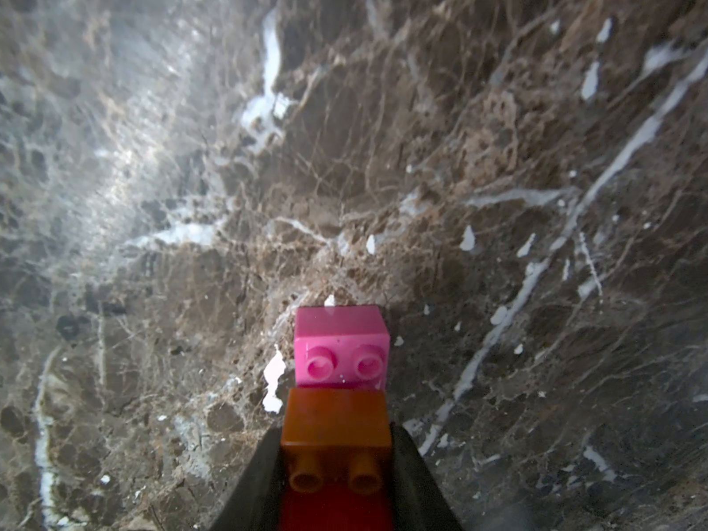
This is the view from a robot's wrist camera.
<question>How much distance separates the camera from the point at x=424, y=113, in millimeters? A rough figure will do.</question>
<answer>94 millimetres.</answer>
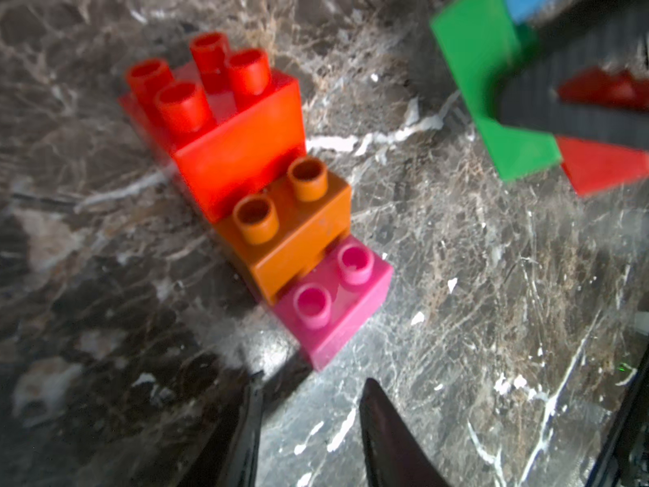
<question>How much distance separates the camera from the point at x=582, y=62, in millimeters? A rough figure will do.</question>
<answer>83 millimetres.</answer>
